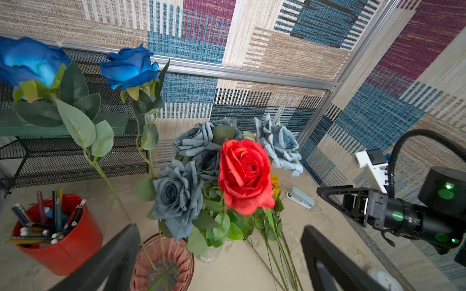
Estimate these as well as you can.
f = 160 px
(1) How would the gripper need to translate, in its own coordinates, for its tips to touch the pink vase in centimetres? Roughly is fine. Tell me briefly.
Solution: It needs 8 cm to the left, 22 cm down and 11 cm forward.
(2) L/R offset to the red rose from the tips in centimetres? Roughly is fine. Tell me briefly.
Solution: 2 cm to the right to line up with the red rose.
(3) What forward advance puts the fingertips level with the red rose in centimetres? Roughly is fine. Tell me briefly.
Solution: Looks like 8 cm.
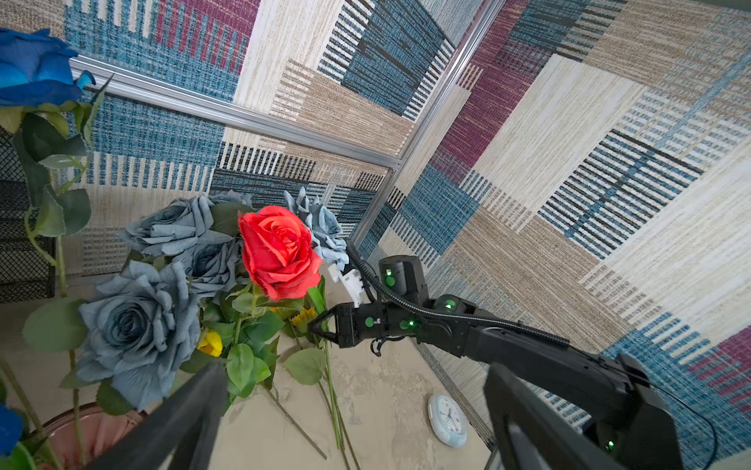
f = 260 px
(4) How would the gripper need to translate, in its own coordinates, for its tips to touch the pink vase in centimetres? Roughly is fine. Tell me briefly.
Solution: It needs 24 cm to the left, 18 cm down and 8 cm forward.
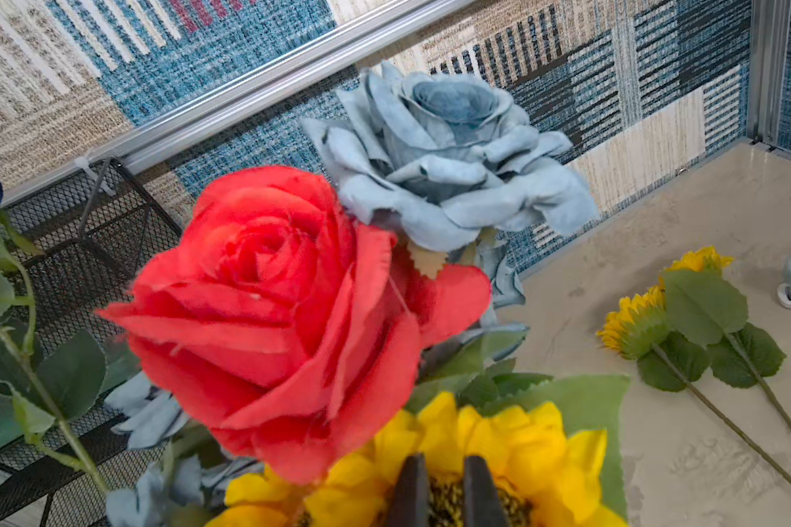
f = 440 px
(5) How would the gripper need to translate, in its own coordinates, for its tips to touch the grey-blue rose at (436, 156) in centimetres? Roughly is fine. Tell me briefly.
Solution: It needs 1 cm to the left, 5 cm up and 5 cm forward.
